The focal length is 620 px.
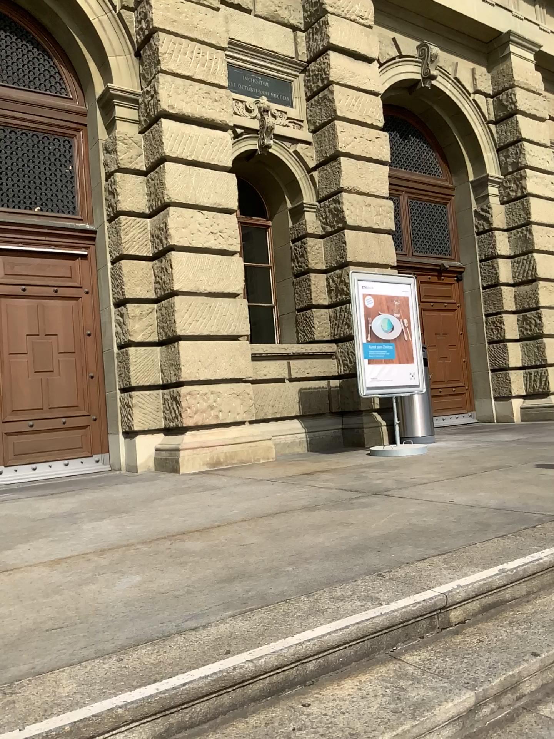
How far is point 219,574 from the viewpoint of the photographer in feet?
8.16

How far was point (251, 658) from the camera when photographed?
5.54ft

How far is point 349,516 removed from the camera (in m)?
3.43

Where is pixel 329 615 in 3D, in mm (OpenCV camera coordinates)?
(170, 808, 1962)

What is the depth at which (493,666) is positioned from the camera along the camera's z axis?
1848mm

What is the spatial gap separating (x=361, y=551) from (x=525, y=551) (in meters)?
0.67

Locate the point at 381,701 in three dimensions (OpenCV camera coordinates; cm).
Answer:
(29, 93, 169)

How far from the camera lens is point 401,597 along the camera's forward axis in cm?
208

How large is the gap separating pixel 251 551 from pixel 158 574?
18.2 inches

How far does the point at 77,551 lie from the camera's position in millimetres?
3146

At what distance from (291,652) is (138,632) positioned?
0.51 metres

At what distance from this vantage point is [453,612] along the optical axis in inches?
86.4

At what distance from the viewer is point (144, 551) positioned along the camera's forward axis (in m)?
2.99

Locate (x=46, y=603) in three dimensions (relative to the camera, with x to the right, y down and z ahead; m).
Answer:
(-0.86, 0.90, 2.30)

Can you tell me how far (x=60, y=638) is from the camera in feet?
6.34
